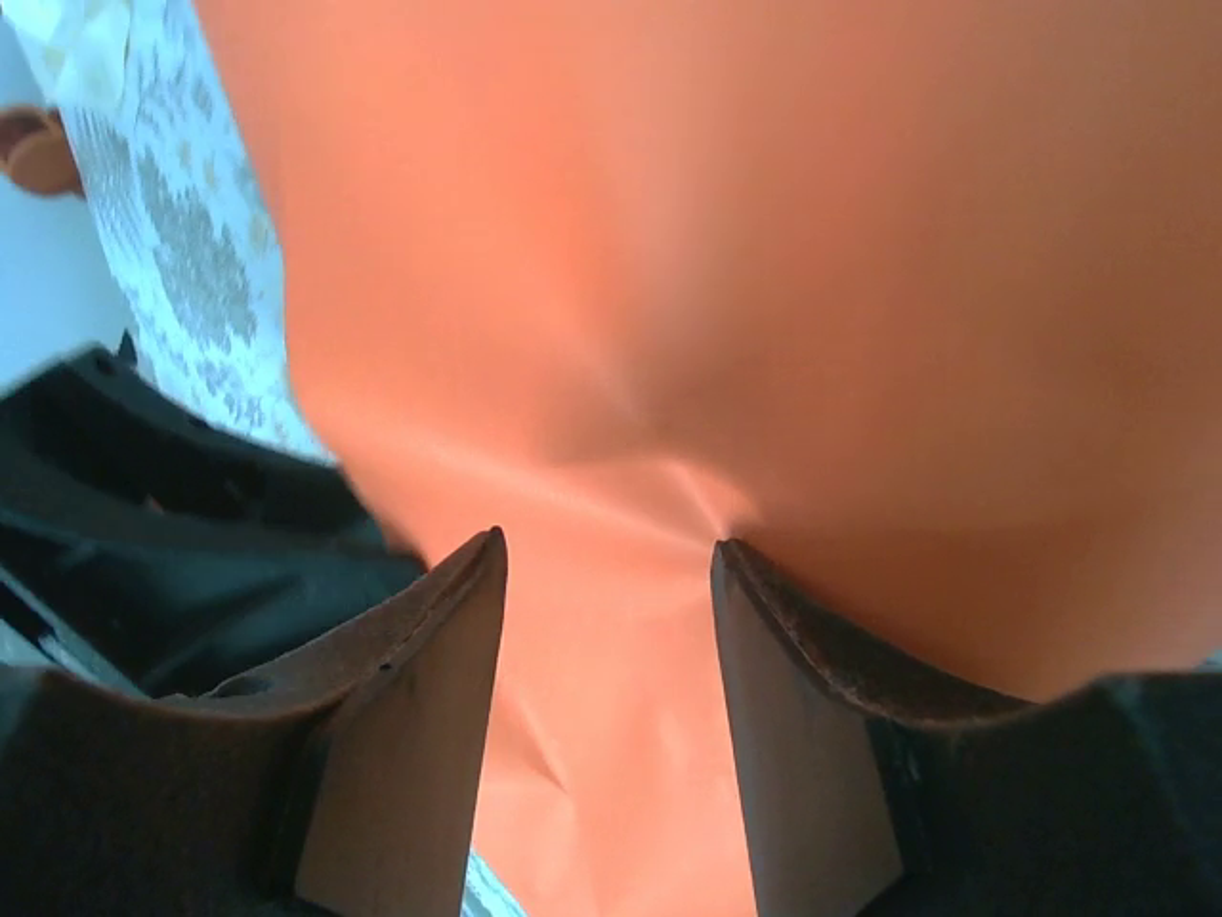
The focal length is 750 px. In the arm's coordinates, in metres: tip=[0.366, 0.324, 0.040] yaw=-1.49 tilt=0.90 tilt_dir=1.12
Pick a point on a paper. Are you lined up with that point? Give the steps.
Paper: pixel (764, 249)
Going straight down, the gripper lands at: (661, 524)
Offset right in the image: about 0.021 m
Offset up in the image: about 0.060 m
Image right, in the arm's axes = (cos(yaw), sin(yaw)) = (cos(-1.49), sin(-1.49)) = (0.081, -0.997)
Image up, in the arm's axes = (-sin(yaw), cos(yaw)) = (0.997, 0.081)
Move = offset right * image right + offset up * image up = 0.021 * (0.081, -0.997) + 0.060 * (0.997, 0.081) = (0.062, -0.016) m
New position = tip + move = (0.366, 0.324) + (0.062, -0.016) = (0.428, 0.308) m
Distance to move = sqrt(0.062^2 + (-0.016)^2) = 0.064 m
Lined up (within 0.02 m)? 0.064 >= 0.02, so no
